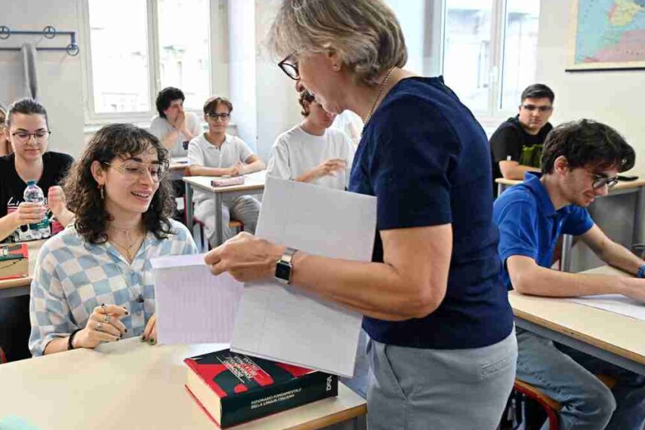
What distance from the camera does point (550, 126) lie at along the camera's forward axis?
4.26m

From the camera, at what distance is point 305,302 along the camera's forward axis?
1.09 m

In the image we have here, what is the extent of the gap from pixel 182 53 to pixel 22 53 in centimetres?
165

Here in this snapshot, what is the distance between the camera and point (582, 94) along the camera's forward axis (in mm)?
4229

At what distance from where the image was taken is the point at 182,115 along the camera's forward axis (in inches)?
220

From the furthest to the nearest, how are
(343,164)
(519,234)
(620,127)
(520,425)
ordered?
(620,127) → (343,164) → (520,425) → (519,234)

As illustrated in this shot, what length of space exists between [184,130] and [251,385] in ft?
15.7

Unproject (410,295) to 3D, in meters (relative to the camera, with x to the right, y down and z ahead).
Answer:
(0.13, 0.12, 0.96)

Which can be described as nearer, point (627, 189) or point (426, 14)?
point (627, 189)

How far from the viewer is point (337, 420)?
1195mm

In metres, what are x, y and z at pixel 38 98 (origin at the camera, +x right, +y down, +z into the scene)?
(-2.48, -1.02, 5.35)

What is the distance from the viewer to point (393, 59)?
106 cm

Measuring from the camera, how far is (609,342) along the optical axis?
1.61m

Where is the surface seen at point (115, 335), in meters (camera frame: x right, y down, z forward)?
(-0.49, 0.29, 1.47)

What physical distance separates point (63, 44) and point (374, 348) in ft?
17.2

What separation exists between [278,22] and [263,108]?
5.29 meters

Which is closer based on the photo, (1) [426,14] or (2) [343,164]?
(2) [343,164]

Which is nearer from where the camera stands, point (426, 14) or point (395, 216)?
point (395, 216)

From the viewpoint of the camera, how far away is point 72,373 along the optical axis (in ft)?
4.44

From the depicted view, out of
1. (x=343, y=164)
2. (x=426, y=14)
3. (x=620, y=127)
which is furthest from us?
(x=426, y=14)

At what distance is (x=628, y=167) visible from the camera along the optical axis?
1938mm

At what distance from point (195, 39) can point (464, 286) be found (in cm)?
600

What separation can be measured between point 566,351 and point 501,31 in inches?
144
